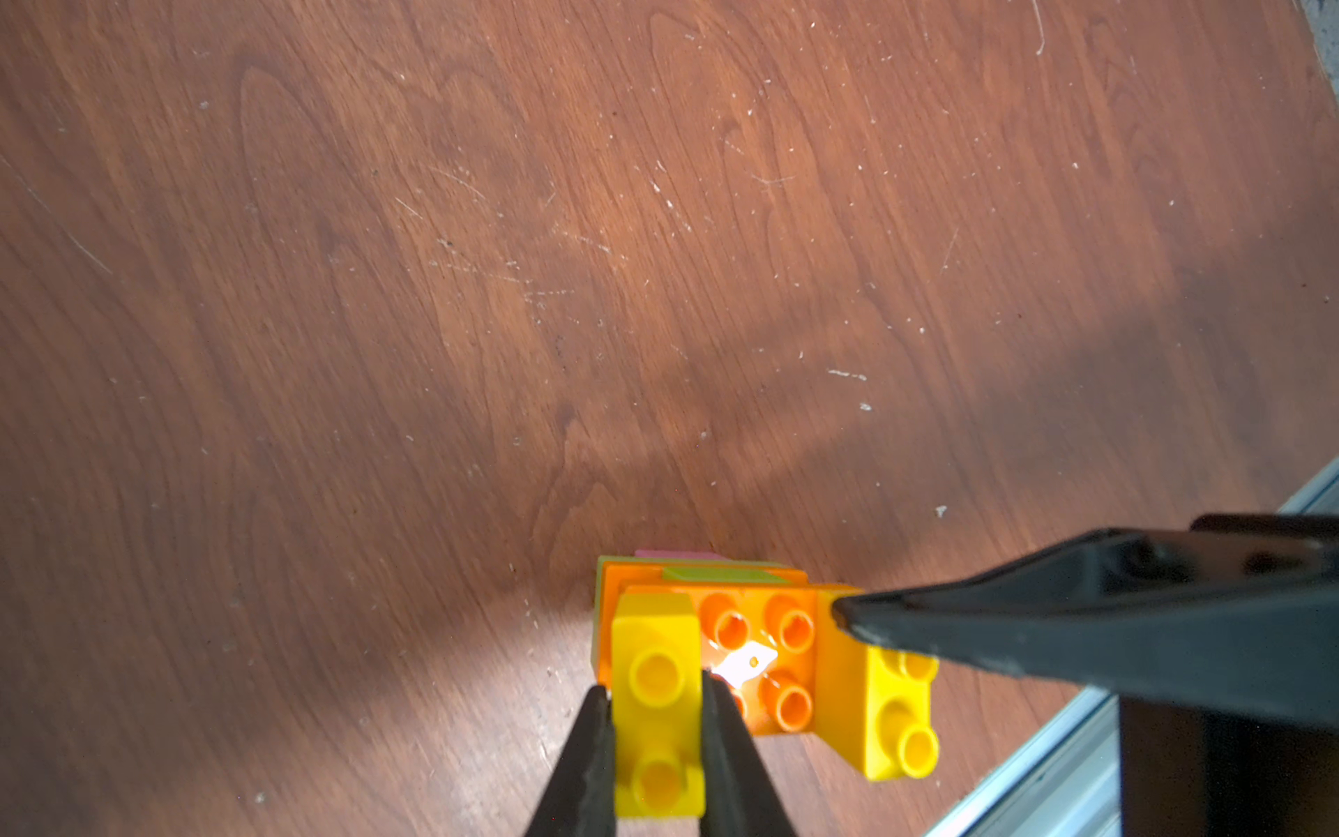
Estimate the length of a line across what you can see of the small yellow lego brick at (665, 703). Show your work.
Real size ≈ 1.5 cm
Edge pixels: (611, 705), (701, 703)
Size in the image = √((701 − 611)² + (705 − 703)²) = 90 px
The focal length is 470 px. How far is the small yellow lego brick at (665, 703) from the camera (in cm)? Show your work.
Distance from the camera = focal length × real size / size in the image = 470 × 1.5 / 90 = 7.8 cm
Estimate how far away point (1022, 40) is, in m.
0.24
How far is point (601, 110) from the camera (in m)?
0.18
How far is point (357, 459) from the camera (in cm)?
15.2
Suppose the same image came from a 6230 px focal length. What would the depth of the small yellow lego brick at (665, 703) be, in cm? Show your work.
Distance from the camera = focal length × real size / size in the image = 6230 × 1.5 / 90 = 103.8 cm
